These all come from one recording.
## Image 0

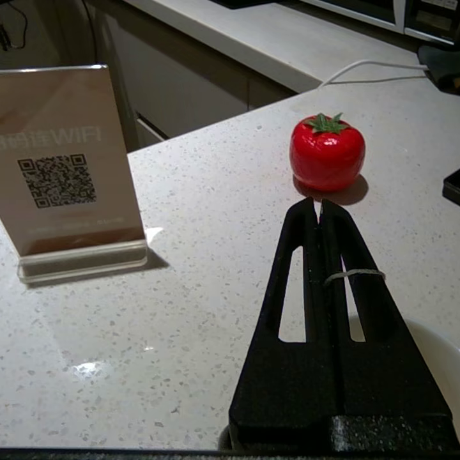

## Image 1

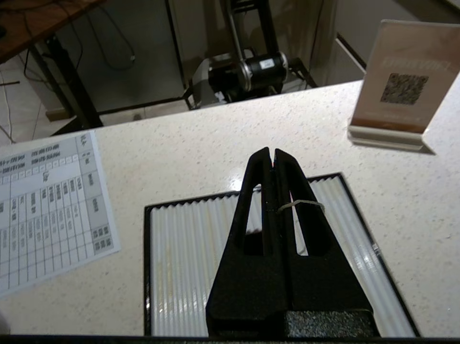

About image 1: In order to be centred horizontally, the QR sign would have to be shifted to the left.
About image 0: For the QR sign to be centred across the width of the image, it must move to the right.
